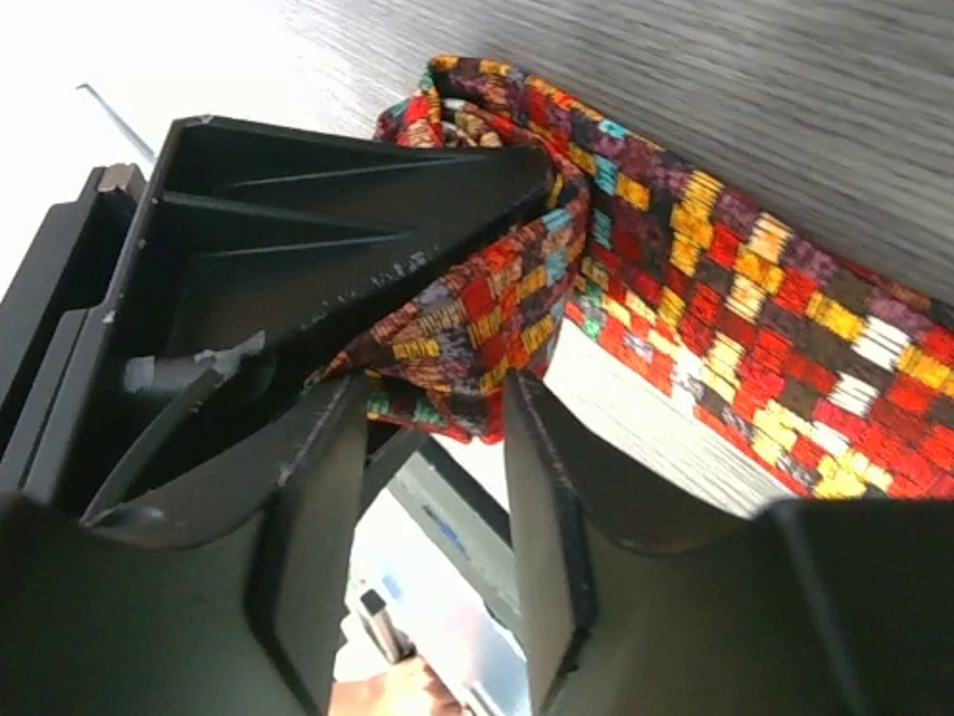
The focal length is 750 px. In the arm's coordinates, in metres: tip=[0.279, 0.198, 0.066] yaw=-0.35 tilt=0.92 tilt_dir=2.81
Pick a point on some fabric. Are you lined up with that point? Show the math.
Fabric: pixel (851, 382)
Going straight down, the gripper lands at: (616, 257)
Error right in the picture: about 0.054 m
Error up in the picture: about 0.023 m (measured parallel to the ground, though from here the point appears below the landing spot)
Picture right, in the arm's axes = (cos(yaw), sin(yaw)) = (cos(-0.35), sin(-0.35)) = (0.939, -0.343)
Picture up, in the arm's axes = (-sin(yaw), cos(yaw)) = (0.343, 0.939)
Move = error right * picture right + error up * picture up = 0.054 * (0.939, -0.343) + 0.023 * (0.343, 0.939) = (0.059, 0.003) m
Target = tip + move = (0.279, 0.198) + (0.059, 0.003) = (0.338, 0.201) m
Length of the move = sqrt(0.059^2 + 0.003^2) = 0.059 m
Lined up (within 0.02 m)? 0.059 >= 0.02, so no
